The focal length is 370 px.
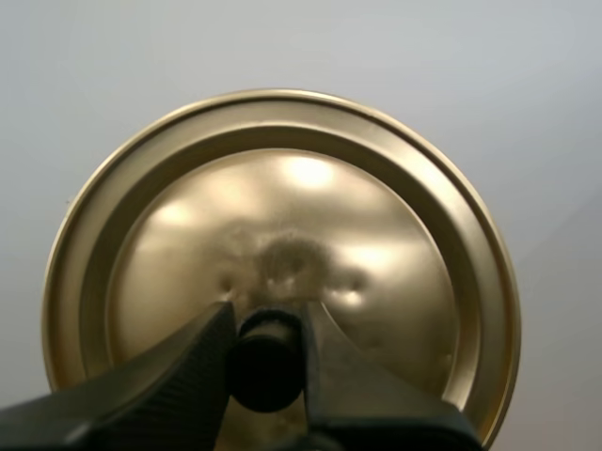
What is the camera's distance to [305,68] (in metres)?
0.47

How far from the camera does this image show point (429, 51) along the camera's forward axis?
46.6 cm

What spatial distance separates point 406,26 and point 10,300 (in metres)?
0.64

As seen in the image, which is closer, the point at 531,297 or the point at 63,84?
the point at 63,84

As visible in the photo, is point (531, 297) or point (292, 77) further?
point (531, 297)

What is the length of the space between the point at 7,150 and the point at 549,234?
2.395 ft

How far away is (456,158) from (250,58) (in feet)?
0.97

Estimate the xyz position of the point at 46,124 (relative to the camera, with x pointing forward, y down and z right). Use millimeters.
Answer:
(458, -127, -330)

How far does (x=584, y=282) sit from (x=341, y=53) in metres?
0.48

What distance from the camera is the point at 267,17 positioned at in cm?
45.7

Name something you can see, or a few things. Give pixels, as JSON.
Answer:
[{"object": "lid", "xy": [282, 216]}]

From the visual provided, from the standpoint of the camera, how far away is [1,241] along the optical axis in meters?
0.47

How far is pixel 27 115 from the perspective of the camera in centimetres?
45.7

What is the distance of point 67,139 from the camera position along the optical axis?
0.46m

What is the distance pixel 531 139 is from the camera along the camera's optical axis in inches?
18.99

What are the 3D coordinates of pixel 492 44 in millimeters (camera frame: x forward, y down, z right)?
(467, -233, 238)

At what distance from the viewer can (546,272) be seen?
520 millimetres
